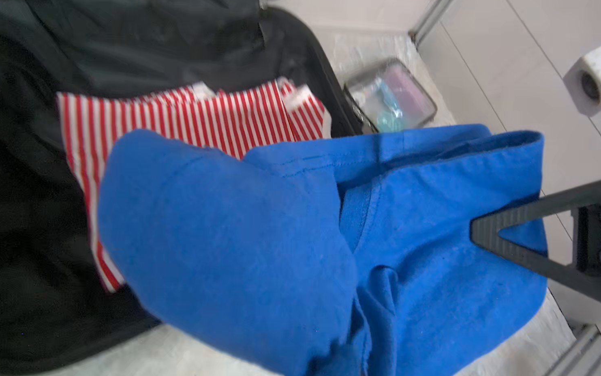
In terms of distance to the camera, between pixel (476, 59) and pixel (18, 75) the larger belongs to pixel (476, 59).
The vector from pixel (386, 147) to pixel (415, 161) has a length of 28 millimetres.
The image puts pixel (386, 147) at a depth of 175 millimetres.
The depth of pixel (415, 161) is 187 millimetres.
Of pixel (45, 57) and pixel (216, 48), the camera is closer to pixel (45, 57).
